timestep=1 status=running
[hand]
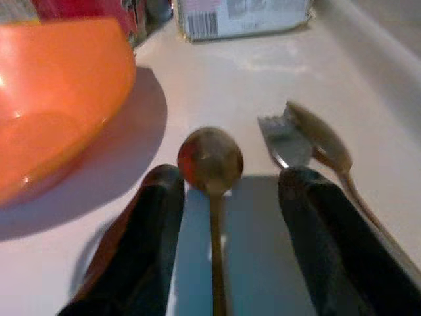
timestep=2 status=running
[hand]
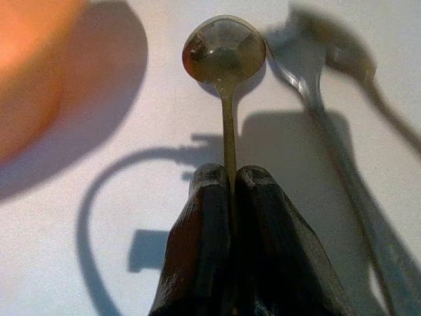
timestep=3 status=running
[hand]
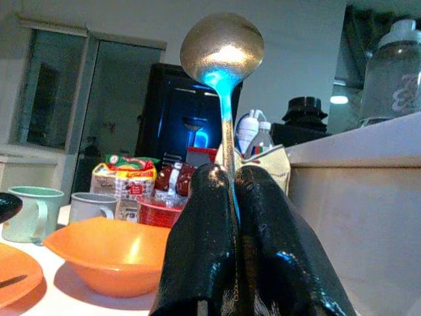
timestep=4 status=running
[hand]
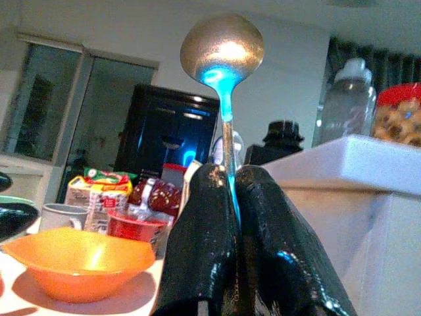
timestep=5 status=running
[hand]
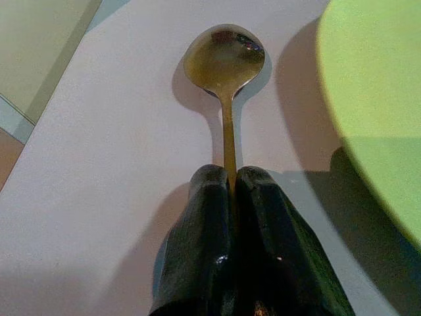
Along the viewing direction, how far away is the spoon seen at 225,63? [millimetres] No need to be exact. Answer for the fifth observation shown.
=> 133 mm.
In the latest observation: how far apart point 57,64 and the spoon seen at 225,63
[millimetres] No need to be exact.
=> 149 mm.
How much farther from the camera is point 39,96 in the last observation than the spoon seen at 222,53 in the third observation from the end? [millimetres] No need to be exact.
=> 63 mm.
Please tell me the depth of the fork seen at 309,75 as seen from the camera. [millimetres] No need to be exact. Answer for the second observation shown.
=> 128 mm.
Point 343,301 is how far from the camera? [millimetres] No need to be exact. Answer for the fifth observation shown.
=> 58 mm.
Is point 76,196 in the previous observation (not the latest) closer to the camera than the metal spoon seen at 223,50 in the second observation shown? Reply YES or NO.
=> NO.
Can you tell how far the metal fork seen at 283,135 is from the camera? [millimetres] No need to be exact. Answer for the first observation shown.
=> 170 mm.
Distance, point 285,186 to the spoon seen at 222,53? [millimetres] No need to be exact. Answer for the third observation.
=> 423 mm.
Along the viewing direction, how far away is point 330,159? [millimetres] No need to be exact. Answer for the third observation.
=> 370 mm.
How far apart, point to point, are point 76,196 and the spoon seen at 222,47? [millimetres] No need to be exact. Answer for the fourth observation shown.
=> 605 mm.
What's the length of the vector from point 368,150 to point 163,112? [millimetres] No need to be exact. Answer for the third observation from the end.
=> 578 mm.
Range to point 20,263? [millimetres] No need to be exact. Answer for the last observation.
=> 102 mm.
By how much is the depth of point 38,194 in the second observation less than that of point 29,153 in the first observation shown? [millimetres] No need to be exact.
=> 66 mm.
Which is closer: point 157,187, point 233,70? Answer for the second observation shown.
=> Point 157,187.
